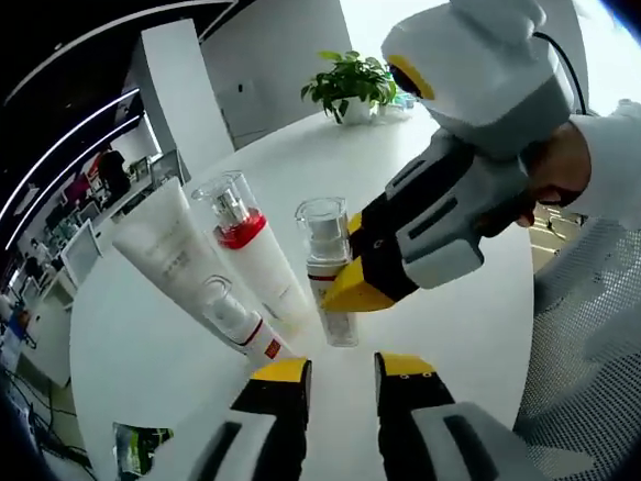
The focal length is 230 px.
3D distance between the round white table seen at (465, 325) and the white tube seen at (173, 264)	25.0 centimetres.
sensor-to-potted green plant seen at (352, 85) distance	75.2 centimetres.
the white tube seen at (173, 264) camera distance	12.8 centimetres.
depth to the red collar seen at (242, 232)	16.7 centimetres.
